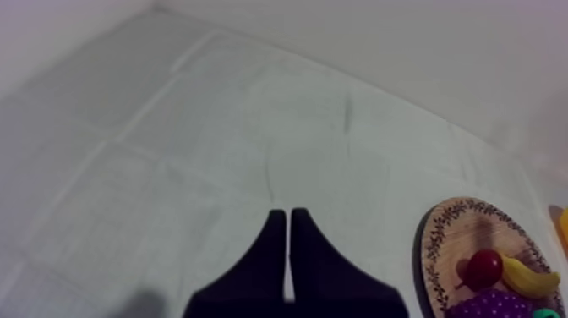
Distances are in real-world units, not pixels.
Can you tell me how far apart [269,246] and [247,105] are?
0.42m

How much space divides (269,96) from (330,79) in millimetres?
157

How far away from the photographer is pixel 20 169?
0.981ft

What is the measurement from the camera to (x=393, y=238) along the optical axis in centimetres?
37.8

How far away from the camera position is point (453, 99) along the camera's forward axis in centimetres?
62.6

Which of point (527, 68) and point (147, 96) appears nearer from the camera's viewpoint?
point (147, 96)

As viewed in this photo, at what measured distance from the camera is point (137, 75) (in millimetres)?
481

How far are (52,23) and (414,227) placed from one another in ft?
2.10

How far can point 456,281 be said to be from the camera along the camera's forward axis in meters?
0.34

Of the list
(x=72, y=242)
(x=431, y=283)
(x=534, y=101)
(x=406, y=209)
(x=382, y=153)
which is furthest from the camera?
(x=534, y=101)

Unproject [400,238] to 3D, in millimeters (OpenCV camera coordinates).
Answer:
(144, 96, 380)

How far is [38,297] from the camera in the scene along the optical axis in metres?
0.21

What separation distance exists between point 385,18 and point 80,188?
58.5 centimetres

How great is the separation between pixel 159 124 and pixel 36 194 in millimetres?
190

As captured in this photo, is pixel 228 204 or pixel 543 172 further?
pixel 543 172

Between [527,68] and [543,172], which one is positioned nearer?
[527,68]

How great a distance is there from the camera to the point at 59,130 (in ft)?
1.18

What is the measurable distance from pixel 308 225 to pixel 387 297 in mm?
50

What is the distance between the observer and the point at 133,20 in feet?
2.01

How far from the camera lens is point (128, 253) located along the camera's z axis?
279 millimetres

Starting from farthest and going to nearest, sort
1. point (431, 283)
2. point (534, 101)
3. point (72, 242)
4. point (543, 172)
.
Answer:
point (543, 172)
point (534, 101)
point (431, 283)
point (72, 242)

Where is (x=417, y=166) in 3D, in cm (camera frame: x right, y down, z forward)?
(21.6, 0.7, 50.0)

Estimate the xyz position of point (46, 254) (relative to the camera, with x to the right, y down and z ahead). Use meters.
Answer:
(-0.232, 0.090, 0.248)
